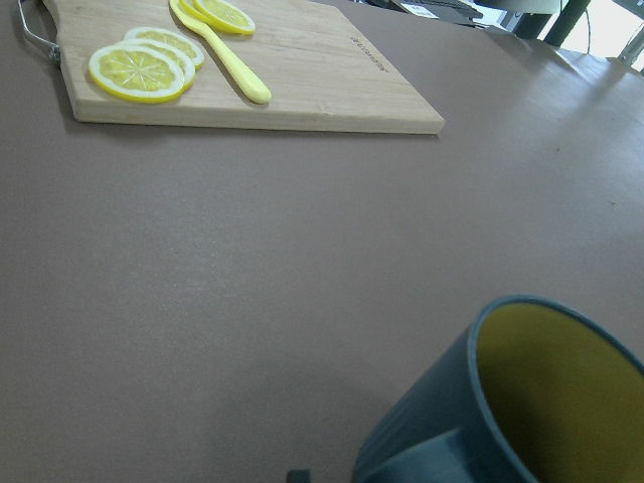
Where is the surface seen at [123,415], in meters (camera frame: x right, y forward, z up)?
(-0.078, 0.183, -0.067)

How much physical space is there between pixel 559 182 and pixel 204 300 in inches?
16.65

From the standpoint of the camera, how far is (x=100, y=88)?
29.1cm

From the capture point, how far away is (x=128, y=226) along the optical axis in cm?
24.9

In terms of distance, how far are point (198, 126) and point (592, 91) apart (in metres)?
0.803

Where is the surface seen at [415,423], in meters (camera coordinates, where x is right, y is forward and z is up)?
(0.032, 0.160, -0.061)

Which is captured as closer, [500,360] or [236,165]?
[500,360]

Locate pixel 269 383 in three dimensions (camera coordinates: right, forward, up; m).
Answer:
(-0.025, 0.216, -0.064)

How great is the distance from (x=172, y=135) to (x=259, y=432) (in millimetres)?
207

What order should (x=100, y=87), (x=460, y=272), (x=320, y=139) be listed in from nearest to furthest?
(x=100, y=87) < (x=460, y=272) < (x=320, y=139)

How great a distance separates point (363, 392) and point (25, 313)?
15.6 centimetres

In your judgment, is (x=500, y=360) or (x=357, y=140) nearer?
(x=500, y=360)

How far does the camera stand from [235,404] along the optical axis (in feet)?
0.667

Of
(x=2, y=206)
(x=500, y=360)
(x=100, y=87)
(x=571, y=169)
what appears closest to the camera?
(x=500, y=360)

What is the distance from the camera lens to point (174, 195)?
0.277m

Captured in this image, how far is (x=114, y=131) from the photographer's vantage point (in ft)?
0.976

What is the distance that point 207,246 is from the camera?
260 millimetres

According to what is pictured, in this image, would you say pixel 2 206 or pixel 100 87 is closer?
pixel 2 206

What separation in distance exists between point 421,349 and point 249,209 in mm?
133

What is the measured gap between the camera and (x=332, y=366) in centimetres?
23.5

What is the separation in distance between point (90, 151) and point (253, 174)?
0.327ft

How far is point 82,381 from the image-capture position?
18.6 centimetres

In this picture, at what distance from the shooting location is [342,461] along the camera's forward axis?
7.99 inches
